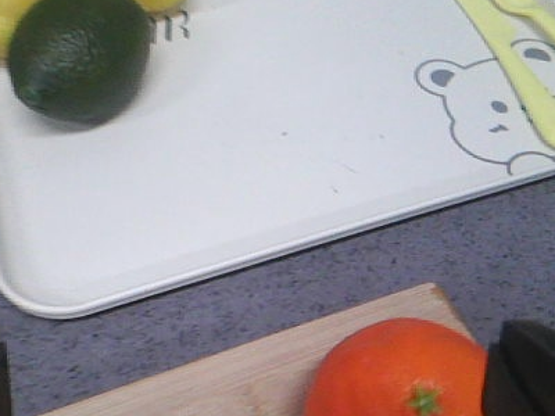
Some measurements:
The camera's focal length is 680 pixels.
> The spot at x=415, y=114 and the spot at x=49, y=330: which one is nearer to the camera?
the spot at x=49, y=330
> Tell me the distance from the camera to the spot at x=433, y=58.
about 433 mm
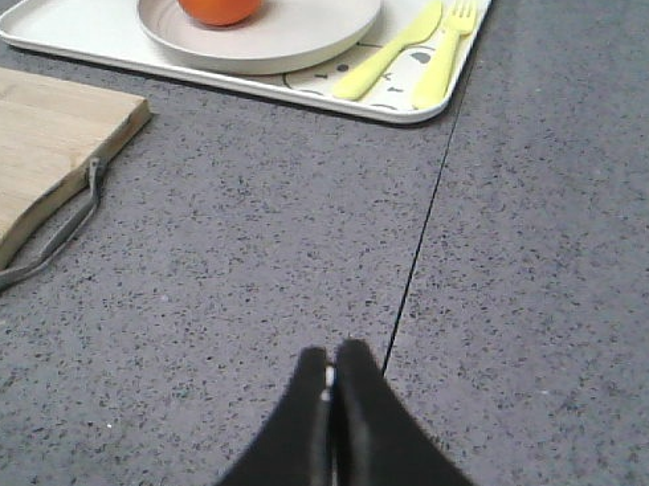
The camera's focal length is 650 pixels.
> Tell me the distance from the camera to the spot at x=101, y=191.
about 404 mm
